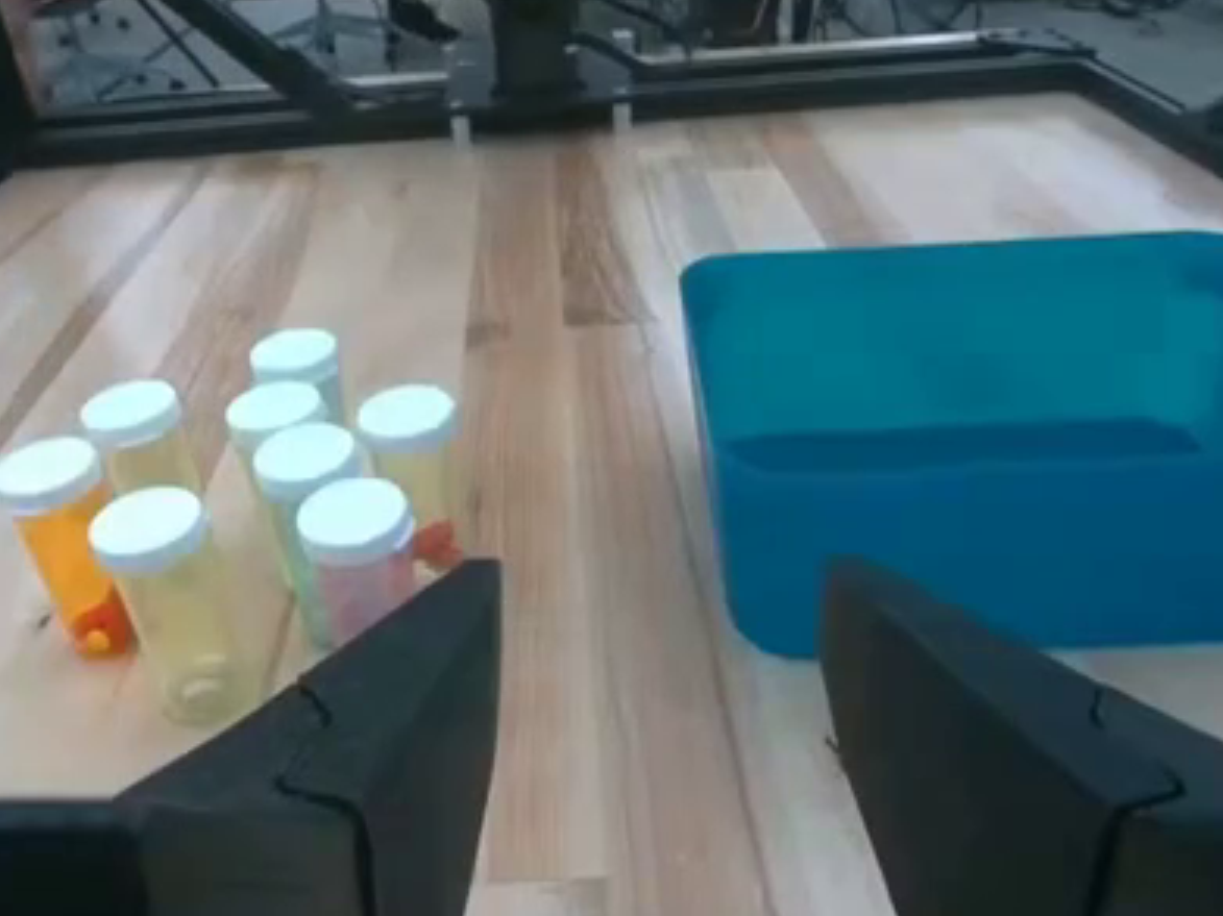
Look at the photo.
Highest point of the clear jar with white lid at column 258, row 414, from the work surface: 6.2 cm.
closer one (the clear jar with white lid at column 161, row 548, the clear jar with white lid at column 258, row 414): The clear jar with white lid at column 161, row 548.
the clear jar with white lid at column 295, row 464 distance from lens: 26.2 cm.
